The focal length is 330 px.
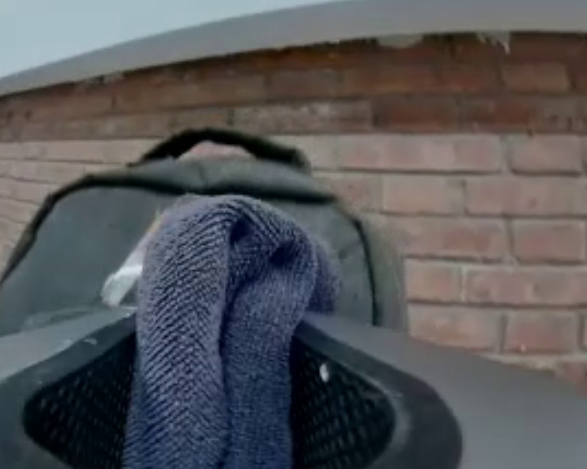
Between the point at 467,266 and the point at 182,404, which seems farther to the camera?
the point at 467,266

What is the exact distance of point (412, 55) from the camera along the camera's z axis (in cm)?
46.2

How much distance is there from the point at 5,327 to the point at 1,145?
3.069 ft

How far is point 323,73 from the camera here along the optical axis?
19.50 inches

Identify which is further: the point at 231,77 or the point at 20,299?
the point at 231,77

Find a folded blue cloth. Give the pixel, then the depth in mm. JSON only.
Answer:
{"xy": [224, 314], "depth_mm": 88}

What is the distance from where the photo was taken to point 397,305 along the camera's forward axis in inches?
6.20

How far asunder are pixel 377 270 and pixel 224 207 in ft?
0.301

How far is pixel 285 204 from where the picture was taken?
0.596 feet

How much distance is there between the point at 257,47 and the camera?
1.539 ft

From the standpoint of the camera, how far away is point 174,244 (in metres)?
0.079

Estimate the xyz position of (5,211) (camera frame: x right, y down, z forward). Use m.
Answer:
(-0.786, -0.022, 0.699)

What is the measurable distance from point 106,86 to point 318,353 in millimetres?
767

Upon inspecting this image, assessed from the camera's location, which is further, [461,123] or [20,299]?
[461,123]

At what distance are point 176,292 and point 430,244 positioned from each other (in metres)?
0.442

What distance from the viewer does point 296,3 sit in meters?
0.358

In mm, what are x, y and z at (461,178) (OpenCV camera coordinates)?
(235, -68, 453)

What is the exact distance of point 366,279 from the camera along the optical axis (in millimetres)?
153
